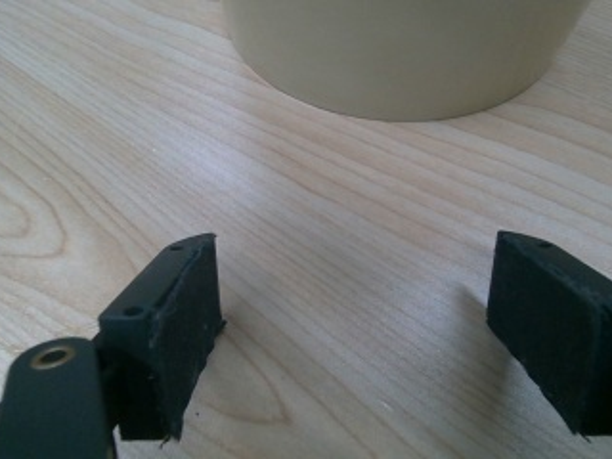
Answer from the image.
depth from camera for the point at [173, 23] Around 16.8cm.
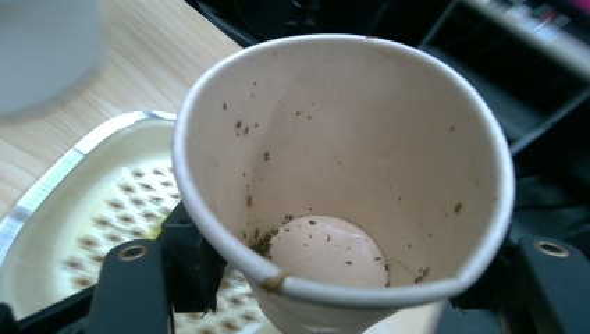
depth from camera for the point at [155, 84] Around 39.6cm.
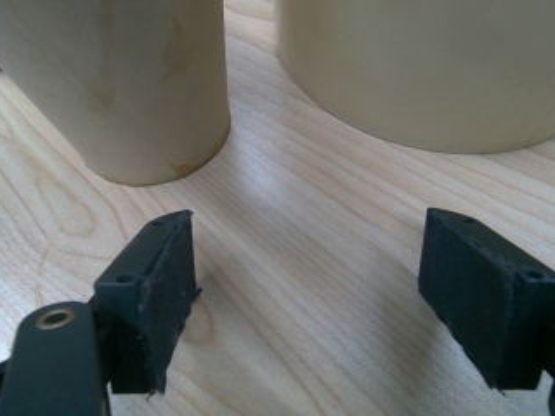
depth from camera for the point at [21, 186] Around 12.3cm.
